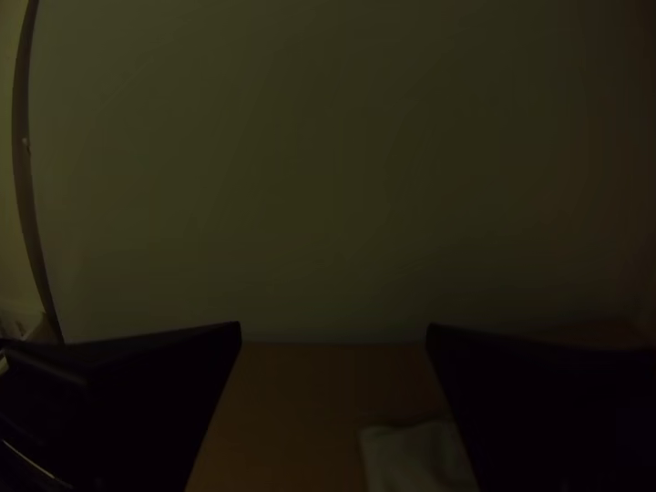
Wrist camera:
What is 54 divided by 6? 9
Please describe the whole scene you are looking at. The view is very dim, with two dark gripper fingers reaching in from the lower left and right. Between them is a brownish surface with a pale, cloth-like item on it. A plain, dull greenish-grey panel or wall fills most of the background.
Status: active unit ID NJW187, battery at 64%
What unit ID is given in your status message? NJW187
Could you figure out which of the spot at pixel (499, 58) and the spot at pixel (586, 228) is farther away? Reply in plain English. the spot at pixel (586, 228)
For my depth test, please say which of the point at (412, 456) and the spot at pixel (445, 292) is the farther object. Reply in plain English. the spot at pixel (445, 292)
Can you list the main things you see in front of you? Gripper fingers, a brownish surface, a pale cloth-like item, a plain upright panel
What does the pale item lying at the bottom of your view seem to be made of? Fabric, it seems
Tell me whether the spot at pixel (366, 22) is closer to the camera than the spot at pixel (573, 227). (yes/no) Yes.
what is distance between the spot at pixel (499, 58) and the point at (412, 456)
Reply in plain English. My estimate is 676 mm.
